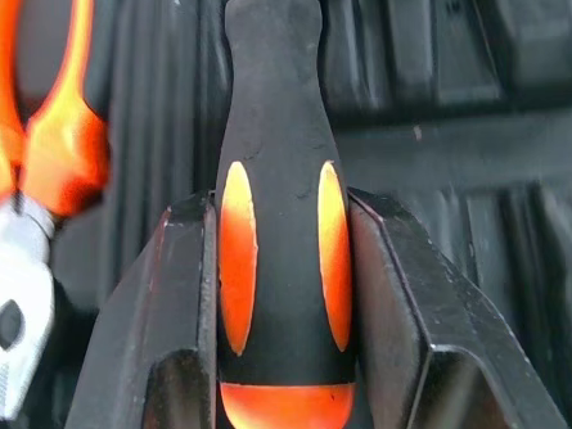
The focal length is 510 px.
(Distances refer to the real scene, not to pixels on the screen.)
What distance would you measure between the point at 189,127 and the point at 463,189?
0.197ft

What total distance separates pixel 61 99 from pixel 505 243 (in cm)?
10.5

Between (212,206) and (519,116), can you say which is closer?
(212,206)

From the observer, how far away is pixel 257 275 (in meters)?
0.075

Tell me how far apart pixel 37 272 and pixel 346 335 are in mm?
73

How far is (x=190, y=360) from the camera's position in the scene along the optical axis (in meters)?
0.056

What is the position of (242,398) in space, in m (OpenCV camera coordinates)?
(-0.007, 0.027, 0.076)

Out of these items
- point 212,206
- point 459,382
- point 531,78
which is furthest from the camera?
point 531,78

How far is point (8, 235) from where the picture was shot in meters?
0.115

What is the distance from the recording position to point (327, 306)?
0.249ft

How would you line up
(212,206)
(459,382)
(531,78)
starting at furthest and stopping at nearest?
(531,78), (212,206), (459,382)

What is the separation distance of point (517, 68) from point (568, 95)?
13 millimetres

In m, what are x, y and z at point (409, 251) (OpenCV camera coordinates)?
(0.016, 0.005, 0.070)

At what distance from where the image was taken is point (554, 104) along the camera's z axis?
110 millimetres

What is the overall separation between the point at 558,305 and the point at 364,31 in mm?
68

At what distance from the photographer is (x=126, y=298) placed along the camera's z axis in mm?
63

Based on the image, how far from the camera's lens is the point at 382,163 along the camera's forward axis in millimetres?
116

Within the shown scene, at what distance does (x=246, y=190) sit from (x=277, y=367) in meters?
0.027

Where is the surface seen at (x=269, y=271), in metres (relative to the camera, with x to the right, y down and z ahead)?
(-0.003, 0.008, 0.075)

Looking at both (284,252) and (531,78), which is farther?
(531,78)

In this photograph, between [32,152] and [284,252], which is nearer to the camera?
[284,252]

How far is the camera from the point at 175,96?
110 millimetres

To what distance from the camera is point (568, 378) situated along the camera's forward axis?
0.309 feet
